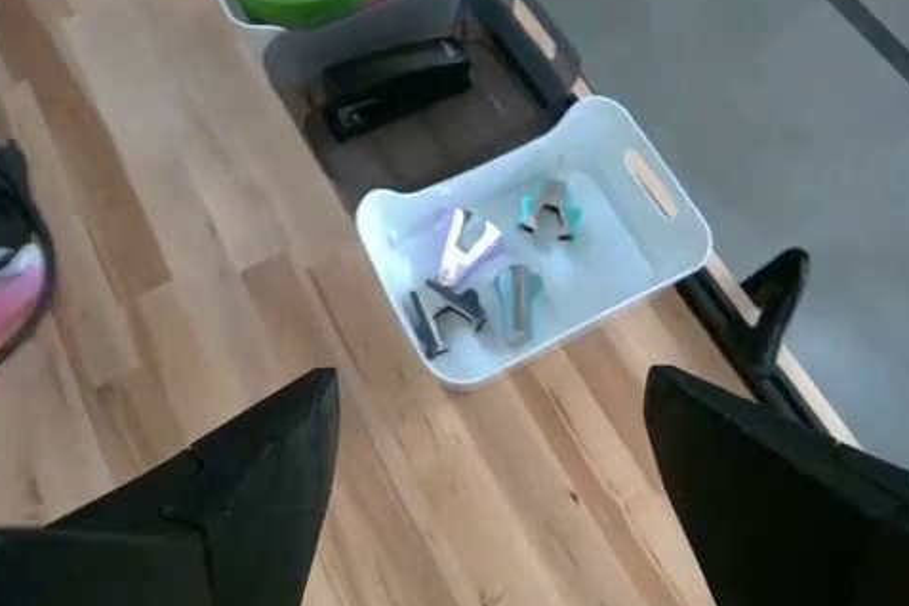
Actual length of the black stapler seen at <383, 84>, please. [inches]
About 4.7 inches.
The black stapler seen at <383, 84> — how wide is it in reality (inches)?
About 1.9 inches.
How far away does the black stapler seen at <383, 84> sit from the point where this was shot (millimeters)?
About 462 millimeters.
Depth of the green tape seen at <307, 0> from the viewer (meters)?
About 0.447 meters.
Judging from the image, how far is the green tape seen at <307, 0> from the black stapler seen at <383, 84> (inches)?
About 3.2 inches.
